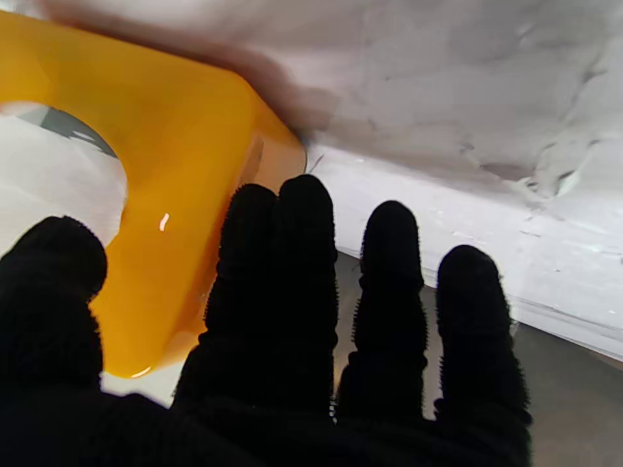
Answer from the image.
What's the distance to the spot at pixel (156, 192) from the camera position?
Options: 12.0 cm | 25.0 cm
12.0 cm

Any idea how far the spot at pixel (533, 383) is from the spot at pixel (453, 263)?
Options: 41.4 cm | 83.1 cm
41.4 cm

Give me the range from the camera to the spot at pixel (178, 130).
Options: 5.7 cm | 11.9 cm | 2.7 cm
11.9 cm

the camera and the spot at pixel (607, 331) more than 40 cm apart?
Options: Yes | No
No

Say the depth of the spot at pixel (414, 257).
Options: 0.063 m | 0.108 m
0.108 m

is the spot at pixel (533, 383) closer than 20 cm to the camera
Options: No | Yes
No

